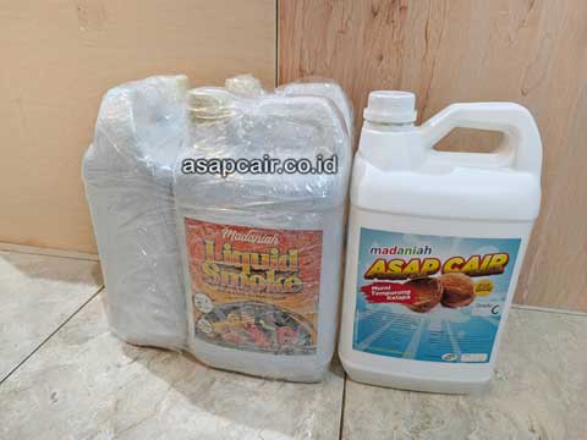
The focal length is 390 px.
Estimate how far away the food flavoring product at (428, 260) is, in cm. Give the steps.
Edge pixels: (456, 102), (426, 391)
Real span ≈ 31.5 cm
Apparent span = √((456 - 426)² + (391 - 102)²) = 291 px
Depth = focal length × real span / apparent span = 390 × 31.5 / 291 = 42.2 cm
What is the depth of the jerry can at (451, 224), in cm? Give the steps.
Edge pixels: (457, 102), (426, 391)
Real span ≈ 31.6 cm
Apparent span = √((457 - 426)² + (391 - 102)²) = 291 px
Depth = focal length × real span / apparent span = 390 × 31.6 / 291 = 42.4 cm
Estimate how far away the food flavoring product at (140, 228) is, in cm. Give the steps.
Edge pixels: (135, 80), (133, 344)
Real span ≈ 35.8 cm
Apparent span = √((135 - 133)² + (344 - 80)²) = 264 px
Depth = focal length × real span / apparent span = 390 × 35.8 / 264 = 52.9 cm
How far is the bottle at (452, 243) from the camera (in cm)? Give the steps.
Edge pixels: (456, 102), (426, 391)
Real span ≈ 31.5 cm
Apparent span = √((456 - 426)² + (391 - 102)²) = 291 px
Depth = focal length × real span / apparent span = 390 × 31.5 / 291 = 42.2 cm
